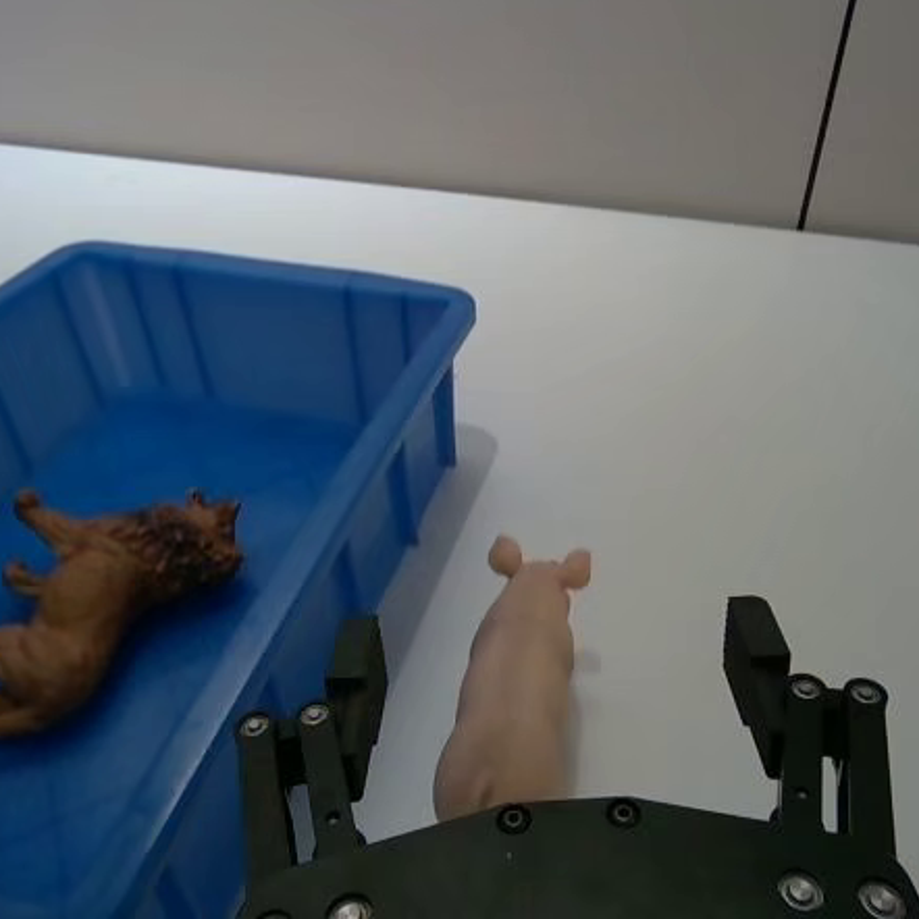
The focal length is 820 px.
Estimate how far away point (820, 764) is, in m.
0.135
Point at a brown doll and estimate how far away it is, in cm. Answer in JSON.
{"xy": [77, 608], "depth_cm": 24.1}
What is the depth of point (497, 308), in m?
0.447
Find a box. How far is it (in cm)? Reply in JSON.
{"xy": [400, 441], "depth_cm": 25.5}
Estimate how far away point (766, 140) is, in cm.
51.4
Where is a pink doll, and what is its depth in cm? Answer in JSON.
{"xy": [518, 680], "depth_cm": 20.4}
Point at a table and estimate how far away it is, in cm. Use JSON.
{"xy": [868, 441], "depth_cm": 36.3}
